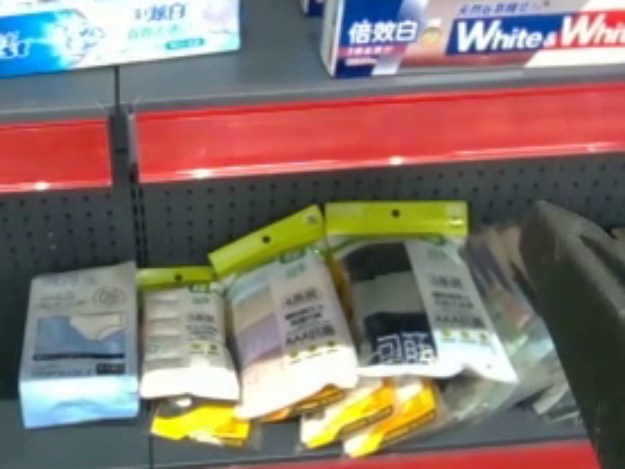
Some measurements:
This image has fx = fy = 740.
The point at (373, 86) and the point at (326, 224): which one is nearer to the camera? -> The point at (373, 86) is closest.
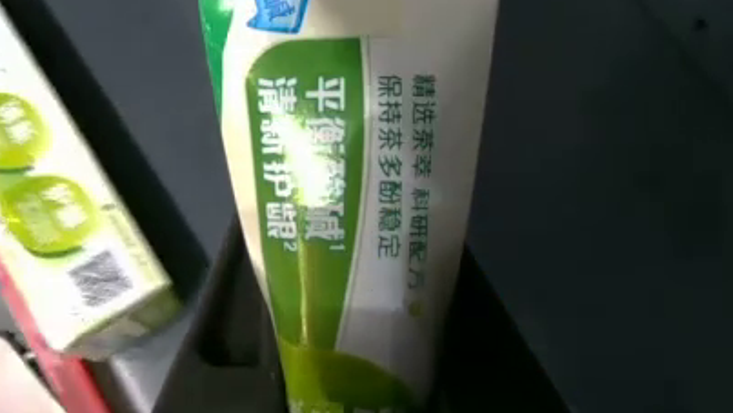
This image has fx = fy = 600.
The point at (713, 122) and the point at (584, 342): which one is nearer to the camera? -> The point at (584, 342) is closest.
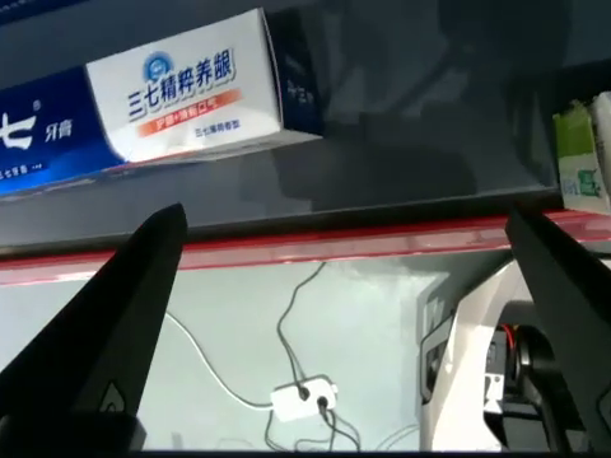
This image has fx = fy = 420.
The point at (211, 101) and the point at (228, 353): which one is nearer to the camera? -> The point at (211, 101) is closest.
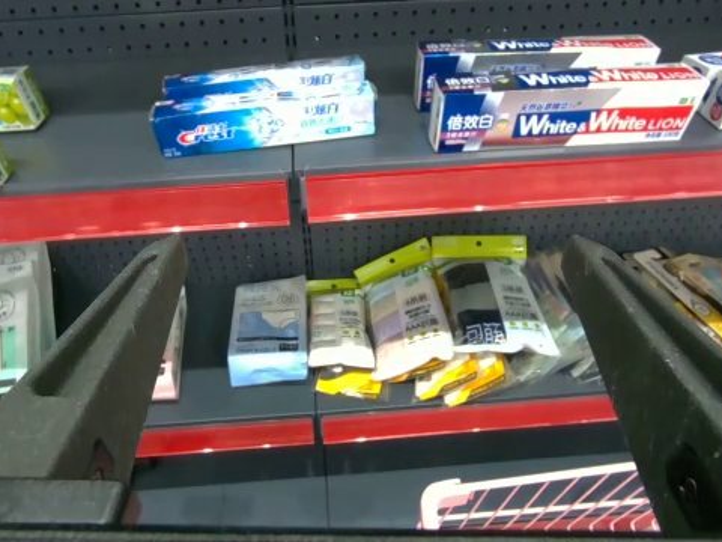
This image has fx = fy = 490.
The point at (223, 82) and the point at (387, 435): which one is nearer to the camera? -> The point at (223, 82) is closest.
